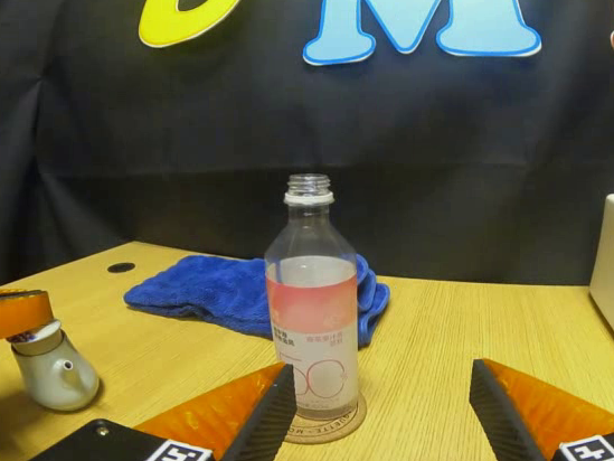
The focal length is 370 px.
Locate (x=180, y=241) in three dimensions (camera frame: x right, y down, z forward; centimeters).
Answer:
(-25.5, 2.5, 68.5)

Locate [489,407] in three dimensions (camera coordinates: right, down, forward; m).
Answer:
(0.063, 0.076, 0.104)

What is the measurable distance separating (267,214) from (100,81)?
21.49 inches

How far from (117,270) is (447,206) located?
0.571 metres

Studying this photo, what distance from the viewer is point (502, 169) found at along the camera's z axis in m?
0.400

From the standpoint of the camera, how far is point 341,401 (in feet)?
0.738

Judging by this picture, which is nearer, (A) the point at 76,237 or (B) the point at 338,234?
(B) the point at 338,234

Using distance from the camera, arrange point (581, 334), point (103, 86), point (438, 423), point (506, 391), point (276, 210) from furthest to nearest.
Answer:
point (103, 86), point (276, 210), point (581, 334), point (438, 423), point (506, 391)

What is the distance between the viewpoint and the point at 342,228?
52.3 cm

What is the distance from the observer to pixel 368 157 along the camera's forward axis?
1.557 ft

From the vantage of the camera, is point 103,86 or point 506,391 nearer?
point 506,391

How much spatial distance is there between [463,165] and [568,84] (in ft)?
0.636

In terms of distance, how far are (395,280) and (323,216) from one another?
0.325 meters

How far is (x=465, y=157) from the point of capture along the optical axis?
0.417 metres

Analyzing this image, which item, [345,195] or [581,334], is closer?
[581,334]

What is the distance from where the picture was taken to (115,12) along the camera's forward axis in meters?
0.585

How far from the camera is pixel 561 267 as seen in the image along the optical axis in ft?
1.298

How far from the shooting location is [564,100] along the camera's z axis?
1.103ft

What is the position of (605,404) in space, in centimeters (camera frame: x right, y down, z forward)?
(21.7, 16.0, 17.0)

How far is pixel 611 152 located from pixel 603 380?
1.078 ft

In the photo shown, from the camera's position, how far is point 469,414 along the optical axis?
0.693ft

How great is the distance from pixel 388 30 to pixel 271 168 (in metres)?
0.290

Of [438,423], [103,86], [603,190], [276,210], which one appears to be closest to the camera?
[438,423]
